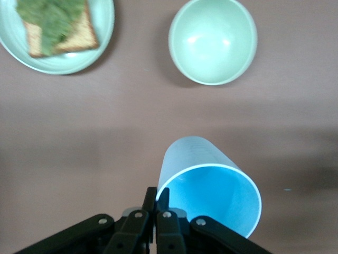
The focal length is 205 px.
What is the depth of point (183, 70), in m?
0.326
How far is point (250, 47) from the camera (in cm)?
32.7
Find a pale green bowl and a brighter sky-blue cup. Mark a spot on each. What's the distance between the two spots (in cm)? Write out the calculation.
Pale green bowl: at (213, 39), depth ≈ 36.1 cm
Brighter sky-blue cup: at (192, 158), depth ≈ 14.2 cm
Gap in the image plane ≈ 18.8 cm
Depth gap = 36.1 - 14.2 = 21.9 cm
Distance = √(gap in the image plane² + depth gap²) = √(18.8² + 21.9²) = 28.9 cm
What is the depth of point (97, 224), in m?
0.106
